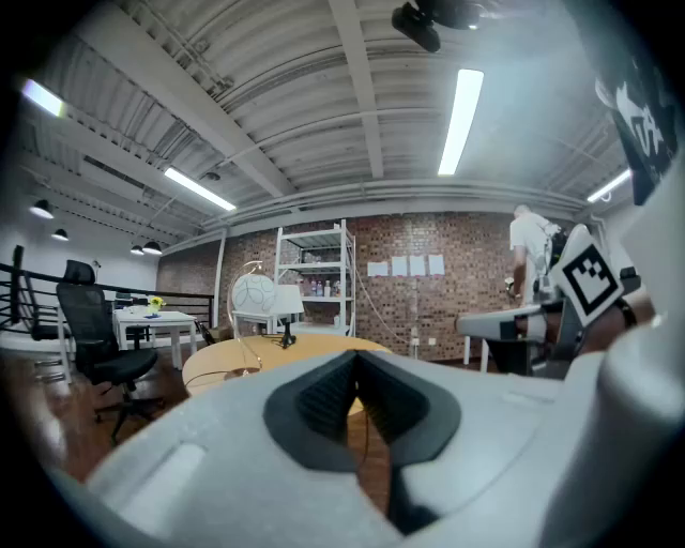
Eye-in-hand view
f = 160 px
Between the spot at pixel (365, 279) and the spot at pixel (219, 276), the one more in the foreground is the spot at pixel (365, 279).
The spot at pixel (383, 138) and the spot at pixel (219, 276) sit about 3.8 m from each other.
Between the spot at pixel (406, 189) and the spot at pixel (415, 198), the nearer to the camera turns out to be the spot at pixel (406, 189).
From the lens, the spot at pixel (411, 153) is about 1.8 m away.
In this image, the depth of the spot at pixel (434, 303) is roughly 2.1 m.
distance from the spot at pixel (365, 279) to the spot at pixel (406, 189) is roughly 1.4 m
